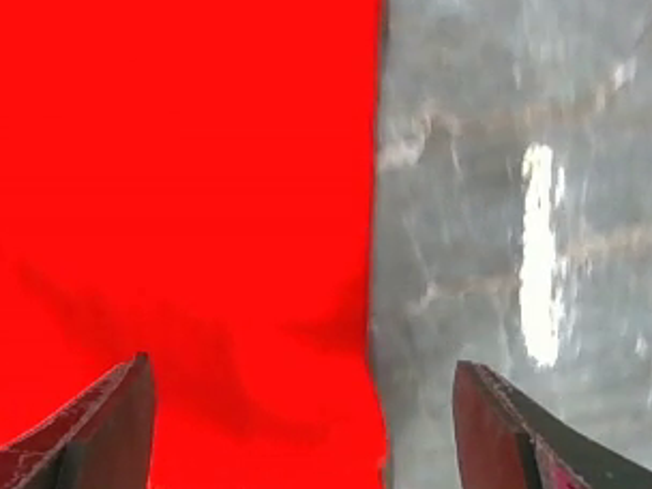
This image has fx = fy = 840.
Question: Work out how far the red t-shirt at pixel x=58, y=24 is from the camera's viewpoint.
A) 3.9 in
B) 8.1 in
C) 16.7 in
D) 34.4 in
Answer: B) 8.1 in

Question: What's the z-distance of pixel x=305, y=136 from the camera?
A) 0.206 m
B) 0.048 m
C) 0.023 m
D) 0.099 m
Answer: A) 0.206 m

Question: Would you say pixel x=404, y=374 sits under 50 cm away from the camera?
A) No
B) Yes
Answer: B) Yes

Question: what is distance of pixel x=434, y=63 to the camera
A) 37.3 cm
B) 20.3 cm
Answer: B) 20.3 cm

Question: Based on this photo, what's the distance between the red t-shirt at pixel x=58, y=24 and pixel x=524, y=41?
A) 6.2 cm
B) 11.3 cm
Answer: B) 11.3 cm

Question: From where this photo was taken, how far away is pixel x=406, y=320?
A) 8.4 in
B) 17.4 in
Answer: A) 8.4 in

